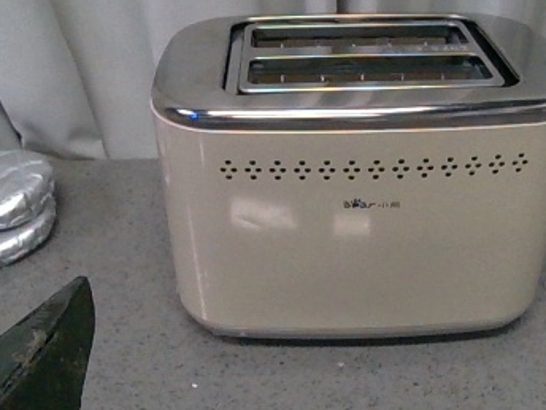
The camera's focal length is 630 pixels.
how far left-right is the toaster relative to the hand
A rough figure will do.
0.03 m to the right, approximately.
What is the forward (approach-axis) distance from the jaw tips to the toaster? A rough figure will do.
It's 0.22 m.
